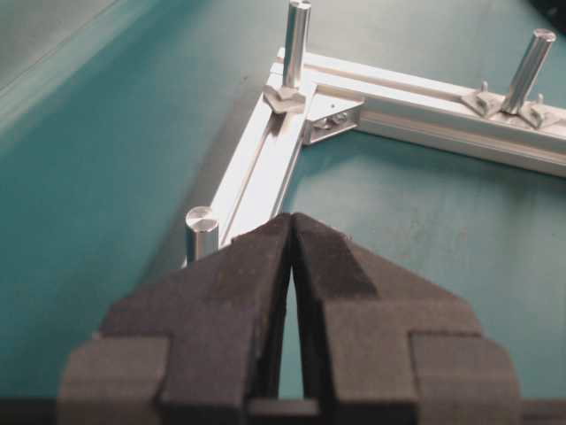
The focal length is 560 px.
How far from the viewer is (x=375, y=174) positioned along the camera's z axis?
0.348 metres

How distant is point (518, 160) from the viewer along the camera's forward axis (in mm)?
359

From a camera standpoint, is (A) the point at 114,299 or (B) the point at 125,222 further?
(B) the point at 125,222

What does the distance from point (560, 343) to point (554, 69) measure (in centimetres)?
41.7

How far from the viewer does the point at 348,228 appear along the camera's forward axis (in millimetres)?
315

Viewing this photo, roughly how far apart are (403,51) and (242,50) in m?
0.130

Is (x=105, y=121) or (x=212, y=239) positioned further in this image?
(x=105, y=121)

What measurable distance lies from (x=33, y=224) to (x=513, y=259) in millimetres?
260

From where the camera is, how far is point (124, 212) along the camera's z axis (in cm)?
30.8

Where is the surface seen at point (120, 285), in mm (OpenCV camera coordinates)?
(-28, 14, 102)

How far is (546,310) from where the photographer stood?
9.2 centimetres

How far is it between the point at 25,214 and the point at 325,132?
184 millimetres

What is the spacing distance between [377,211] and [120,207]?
0.145 meters

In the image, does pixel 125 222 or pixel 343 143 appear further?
pixel 343 143

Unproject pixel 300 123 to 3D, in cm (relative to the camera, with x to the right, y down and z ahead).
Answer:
(1.6, -5.1, 33.2)

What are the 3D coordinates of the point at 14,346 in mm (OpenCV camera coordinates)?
(-41, 22, 89)

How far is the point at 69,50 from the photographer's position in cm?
39.6

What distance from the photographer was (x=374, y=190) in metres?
0.338

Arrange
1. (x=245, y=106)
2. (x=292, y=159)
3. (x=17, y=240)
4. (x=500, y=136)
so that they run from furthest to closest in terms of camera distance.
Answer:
(x=245, y=106), (x=500, y=136), (x=292, y=159), (x=17, y=240)

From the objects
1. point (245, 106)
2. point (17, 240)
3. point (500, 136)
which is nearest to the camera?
point (17, 240)

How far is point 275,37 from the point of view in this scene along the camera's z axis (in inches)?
17.82

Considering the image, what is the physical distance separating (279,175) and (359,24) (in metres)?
0.235

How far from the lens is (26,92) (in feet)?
1.199
